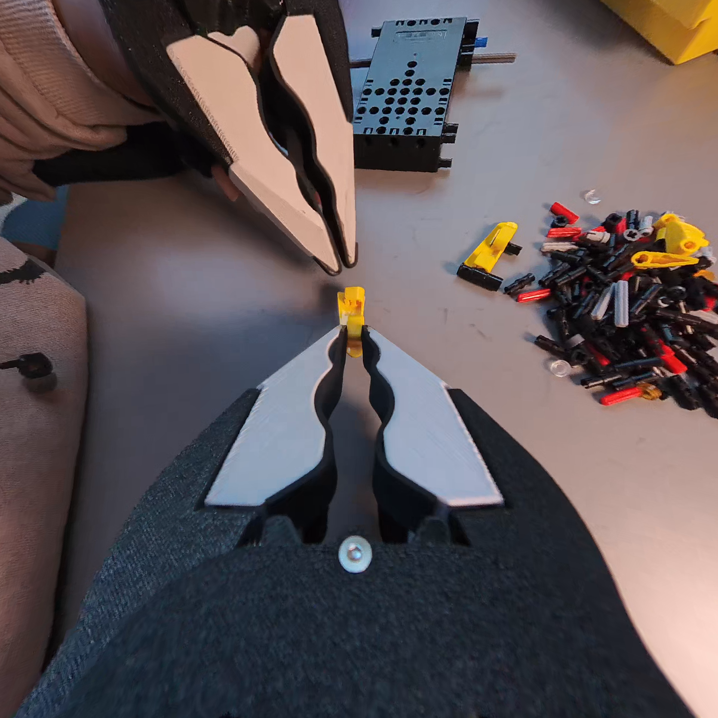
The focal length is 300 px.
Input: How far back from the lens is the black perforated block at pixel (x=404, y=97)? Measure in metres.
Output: Estimated at 0.188 m.
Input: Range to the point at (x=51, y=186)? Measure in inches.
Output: Approximately 10.1 in.
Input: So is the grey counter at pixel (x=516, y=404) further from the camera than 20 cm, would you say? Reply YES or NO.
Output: NO
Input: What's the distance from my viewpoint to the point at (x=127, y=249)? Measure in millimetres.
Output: The point at (x=127, y=249) sits about 221 mm away.
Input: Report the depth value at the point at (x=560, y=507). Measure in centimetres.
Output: The depth is 6.3 cm.
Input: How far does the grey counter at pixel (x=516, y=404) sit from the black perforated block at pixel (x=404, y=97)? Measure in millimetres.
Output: 196 mm or so.
